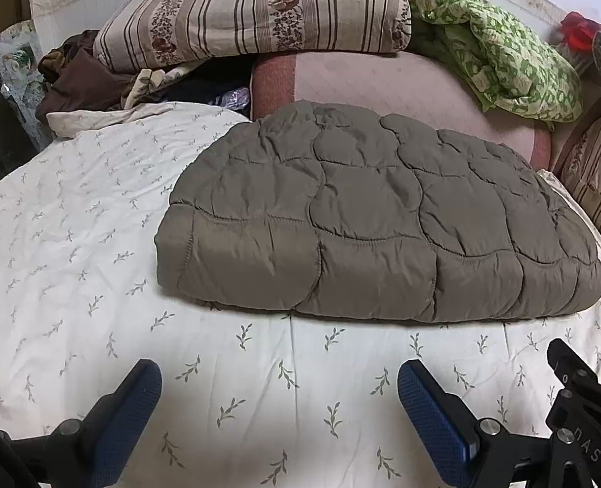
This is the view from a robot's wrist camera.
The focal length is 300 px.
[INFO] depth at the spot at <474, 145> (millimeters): 380
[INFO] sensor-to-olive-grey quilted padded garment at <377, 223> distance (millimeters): 242
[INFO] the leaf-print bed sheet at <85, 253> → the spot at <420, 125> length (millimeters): 481
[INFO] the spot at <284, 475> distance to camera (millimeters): 160
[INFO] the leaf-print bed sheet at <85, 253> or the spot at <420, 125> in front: leaf-print bed sheet at <85, 253>
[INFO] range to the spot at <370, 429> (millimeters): 188
